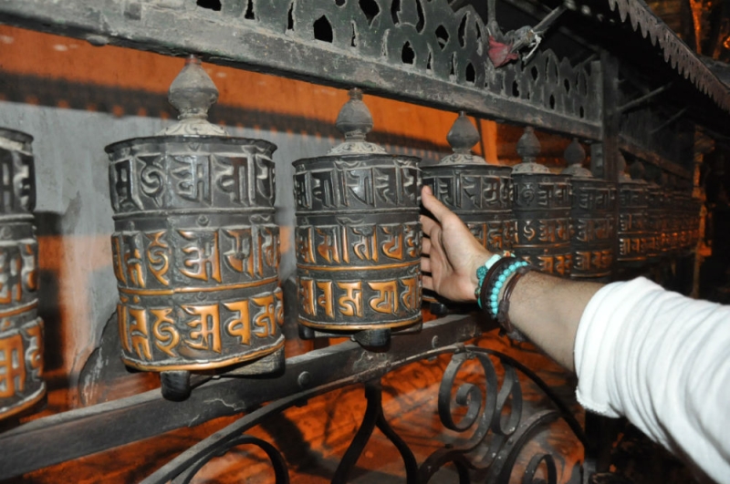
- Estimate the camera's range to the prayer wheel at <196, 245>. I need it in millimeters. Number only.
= 826
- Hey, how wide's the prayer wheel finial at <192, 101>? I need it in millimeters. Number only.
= 58
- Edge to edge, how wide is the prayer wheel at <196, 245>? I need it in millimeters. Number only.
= 195
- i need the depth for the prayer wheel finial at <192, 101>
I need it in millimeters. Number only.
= 863
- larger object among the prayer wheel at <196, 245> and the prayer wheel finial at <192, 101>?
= prayer wheel
